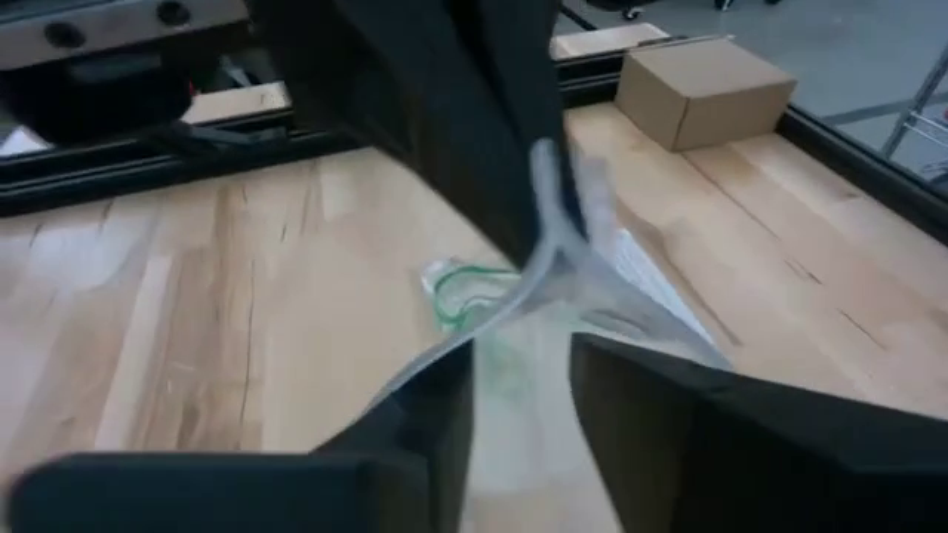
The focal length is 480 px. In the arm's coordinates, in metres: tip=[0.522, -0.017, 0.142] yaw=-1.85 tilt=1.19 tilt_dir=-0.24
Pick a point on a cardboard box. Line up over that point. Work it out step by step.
Cardboard box: at (702, 95)
Going straight down, the gripper lands at: (523, 351)
Offset right in the image ≈ 0.164 m
Offset up in the image ≈ 0.313 m
Image right, in the arm's axes = (cos(yaw), sin(yaw)) = (cos(-1.85), sin(-1.85)) = (-0.276, -0.961)
Image up, in the arm's axes = (-sin(yaw), cos(yaw)) = (0.961, -0.276)
Move = offset right × image right + offset up × image up = 0.164 × (-0.276, -0.961) + 0.313 × (0.961, -0.276) = (0.256, -0.244) m
Goal = tip + move = (0.522, -0.017) + (0.256, -0.244) = (0.778, -0.261) m
Distance to move = √(0.256² + (-0.244)²) = 0.354 m
Lined up before the move (within 0.02 m)? 0.354 ≥ 0.02, so no
